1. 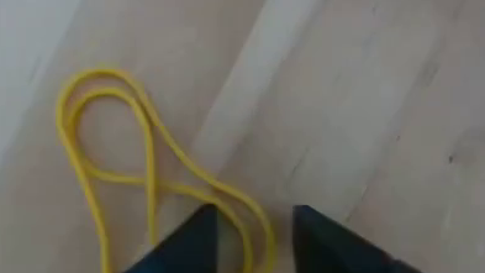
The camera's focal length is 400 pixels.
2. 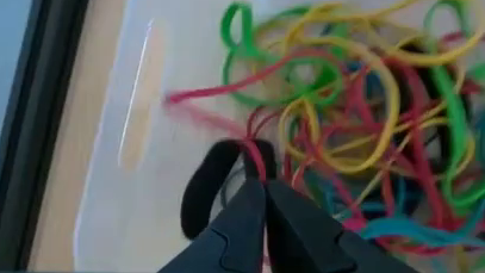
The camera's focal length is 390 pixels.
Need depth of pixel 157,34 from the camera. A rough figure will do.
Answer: Somewhere near 211mm.
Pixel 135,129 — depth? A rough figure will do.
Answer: About 211mm from the camera.
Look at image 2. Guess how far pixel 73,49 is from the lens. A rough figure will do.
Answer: Estimated at 217mm.
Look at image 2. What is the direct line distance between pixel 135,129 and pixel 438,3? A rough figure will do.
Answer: approx 163mm
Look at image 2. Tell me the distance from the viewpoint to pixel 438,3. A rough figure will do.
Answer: About 177mm from the camera.
